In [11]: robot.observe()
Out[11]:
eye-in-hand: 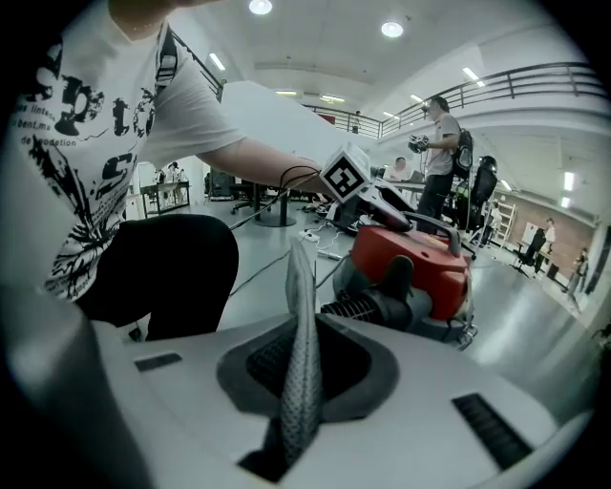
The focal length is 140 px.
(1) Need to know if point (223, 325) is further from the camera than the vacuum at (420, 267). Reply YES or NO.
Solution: YES
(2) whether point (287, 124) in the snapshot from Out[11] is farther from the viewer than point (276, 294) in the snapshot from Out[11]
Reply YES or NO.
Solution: YES
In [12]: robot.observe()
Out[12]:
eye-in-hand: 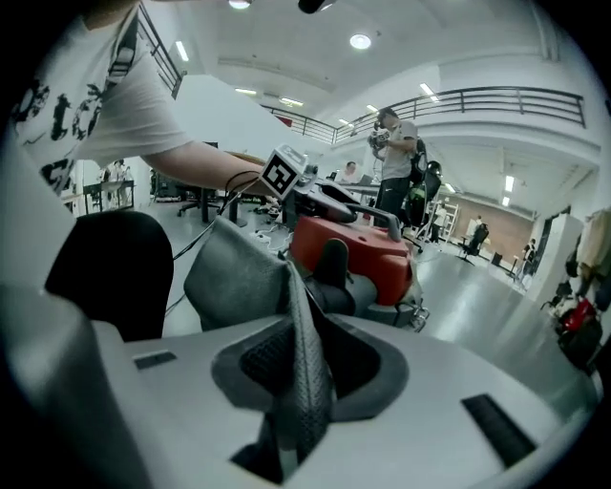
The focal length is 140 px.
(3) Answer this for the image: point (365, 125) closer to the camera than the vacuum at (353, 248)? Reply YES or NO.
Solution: NO
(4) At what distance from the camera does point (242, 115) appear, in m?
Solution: 2.835 m
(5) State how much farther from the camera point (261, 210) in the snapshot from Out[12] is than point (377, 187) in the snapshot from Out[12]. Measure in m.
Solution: 0.796 m
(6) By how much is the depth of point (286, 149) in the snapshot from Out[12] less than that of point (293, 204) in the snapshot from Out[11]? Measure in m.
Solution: 3.107 m
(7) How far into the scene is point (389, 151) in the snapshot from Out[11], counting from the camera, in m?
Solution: 4.998 m
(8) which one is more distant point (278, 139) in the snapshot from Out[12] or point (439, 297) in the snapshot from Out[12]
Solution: point (278, 139) in the snapshot from Out[12]
